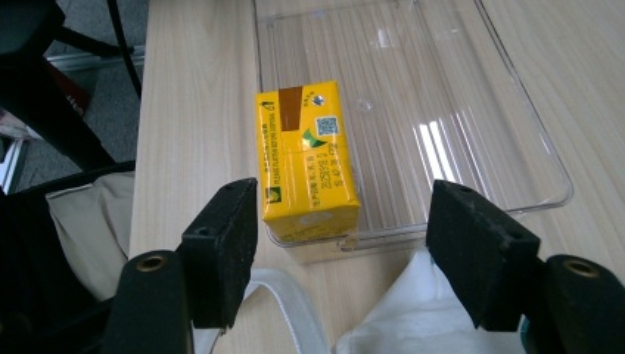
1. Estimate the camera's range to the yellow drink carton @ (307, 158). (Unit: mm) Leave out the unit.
137
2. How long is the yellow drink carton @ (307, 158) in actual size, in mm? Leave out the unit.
73
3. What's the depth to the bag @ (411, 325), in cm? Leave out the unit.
17.0
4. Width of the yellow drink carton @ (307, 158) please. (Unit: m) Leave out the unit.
0.038
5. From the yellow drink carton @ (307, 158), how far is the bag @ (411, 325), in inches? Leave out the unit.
4.3
